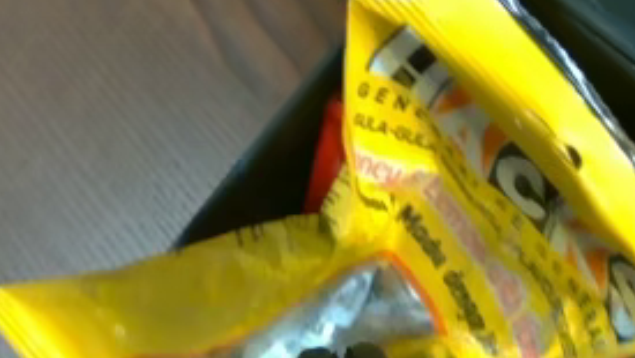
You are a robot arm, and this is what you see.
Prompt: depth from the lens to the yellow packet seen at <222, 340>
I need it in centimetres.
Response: 15.6 cm.

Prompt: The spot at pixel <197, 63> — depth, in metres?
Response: 0.295 m.

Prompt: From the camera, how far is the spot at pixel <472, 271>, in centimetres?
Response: 16.6 cm.

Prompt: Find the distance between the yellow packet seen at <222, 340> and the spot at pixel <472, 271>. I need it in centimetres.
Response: 5.6 cm.

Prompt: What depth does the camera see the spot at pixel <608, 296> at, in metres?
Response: 0.170 m.

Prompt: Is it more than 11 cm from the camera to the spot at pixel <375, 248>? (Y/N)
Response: Y.

